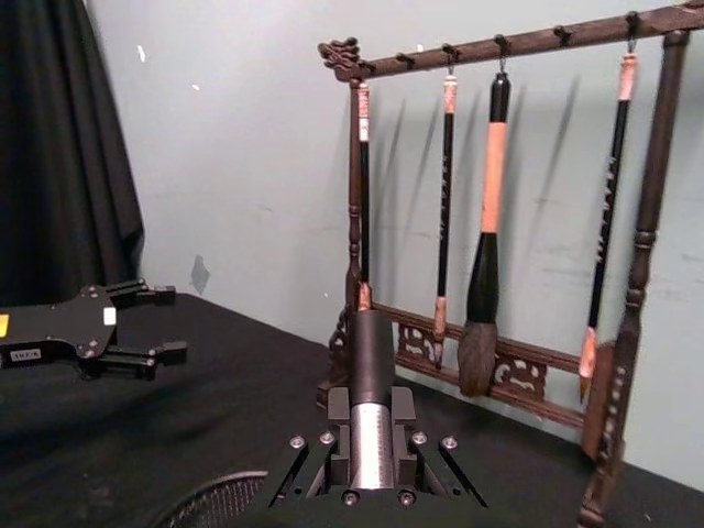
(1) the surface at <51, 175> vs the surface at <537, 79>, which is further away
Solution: The surface at <51, 175> is more distant.
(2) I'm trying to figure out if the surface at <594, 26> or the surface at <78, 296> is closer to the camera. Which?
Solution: Looks like the surface at <594, 26>.
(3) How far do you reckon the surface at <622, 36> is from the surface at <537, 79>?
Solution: Approximately 0.091 metres.
